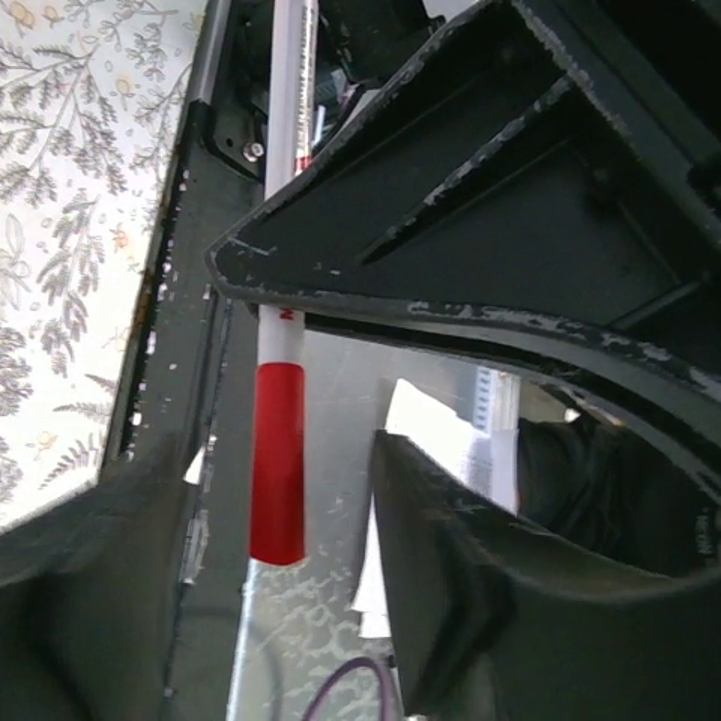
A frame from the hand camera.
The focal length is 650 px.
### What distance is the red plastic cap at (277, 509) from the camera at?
13.2 cm

